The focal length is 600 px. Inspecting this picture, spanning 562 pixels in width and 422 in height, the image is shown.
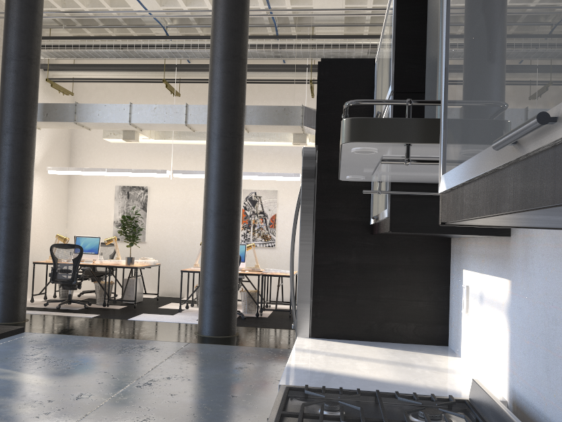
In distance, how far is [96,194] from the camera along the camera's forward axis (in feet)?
42.1

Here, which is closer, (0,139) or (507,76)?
(507,76)

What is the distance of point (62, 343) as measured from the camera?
6953mm

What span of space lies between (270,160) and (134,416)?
866 centimetres

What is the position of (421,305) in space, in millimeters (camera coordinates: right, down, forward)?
(632, 425, 2717)

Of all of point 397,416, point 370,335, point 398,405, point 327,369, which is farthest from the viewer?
point 370,335

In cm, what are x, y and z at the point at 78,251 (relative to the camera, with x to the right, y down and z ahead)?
(-340, 68, 990)

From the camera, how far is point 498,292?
1913mm

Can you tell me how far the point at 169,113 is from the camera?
903 cm

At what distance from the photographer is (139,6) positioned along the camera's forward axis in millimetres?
10186

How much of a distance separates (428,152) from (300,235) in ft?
5.26

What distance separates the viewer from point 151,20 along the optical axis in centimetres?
1085

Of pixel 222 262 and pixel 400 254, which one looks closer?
pixel 400 254

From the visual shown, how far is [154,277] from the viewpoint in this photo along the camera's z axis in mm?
12640

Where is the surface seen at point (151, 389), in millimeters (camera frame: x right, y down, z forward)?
(-1116, 1530, 5098)

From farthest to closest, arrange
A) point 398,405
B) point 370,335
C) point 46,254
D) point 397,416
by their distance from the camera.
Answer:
point 46,254, point 370,335, point 398,405, point 397,416

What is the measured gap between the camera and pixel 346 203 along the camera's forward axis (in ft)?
9.09

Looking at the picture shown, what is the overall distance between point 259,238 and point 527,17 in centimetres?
1194

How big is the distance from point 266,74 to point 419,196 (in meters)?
9.99

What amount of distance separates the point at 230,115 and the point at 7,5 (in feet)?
12.1

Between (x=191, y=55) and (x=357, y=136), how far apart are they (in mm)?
10246

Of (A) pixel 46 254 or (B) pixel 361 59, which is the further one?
(A) pixel 46 254

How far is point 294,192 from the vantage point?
12.5 meters
